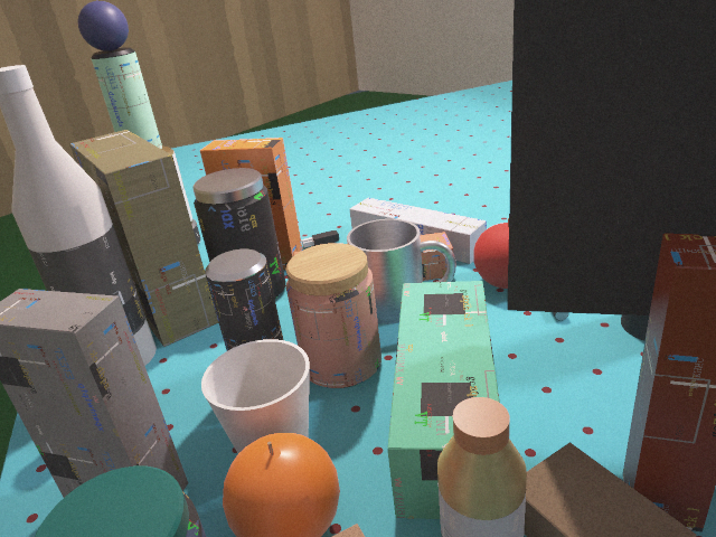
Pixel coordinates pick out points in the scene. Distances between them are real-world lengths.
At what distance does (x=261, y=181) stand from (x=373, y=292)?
20.8cm

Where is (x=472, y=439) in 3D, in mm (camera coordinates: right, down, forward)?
(60, 89, 294)

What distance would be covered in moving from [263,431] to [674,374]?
0.906ft

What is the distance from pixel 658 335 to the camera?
0.317 metres

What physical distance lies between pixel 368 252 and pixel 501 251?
147 millimetres

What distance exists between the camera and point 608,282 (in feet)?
1.338

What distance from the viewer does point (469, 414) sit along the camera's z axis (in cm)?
30.7

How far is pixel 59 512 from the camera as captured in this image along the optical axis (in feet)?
0.975

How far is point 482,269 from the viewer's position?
0.626 meters

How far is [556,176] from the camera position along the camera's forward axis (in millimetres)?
379

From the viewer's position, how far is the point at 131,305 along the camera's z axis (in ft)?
1.868

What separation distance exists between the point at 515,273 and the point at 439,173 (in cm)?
59.4

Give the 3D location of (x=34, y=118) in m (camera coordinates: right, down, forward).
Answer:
(-0.273, -0.127, 0.478)

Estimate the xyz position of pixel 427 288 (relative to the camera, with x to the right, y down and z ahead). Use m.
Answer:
(0.066, 0.018, 0.535)

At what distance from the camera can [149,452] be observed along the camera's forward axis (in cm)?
40.2

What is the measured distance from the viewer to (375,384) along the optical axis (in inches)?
20.86

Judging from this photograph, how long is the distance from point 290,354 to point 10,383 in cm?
19.9

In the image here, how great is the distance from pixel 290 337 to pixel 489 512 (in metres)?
0.343
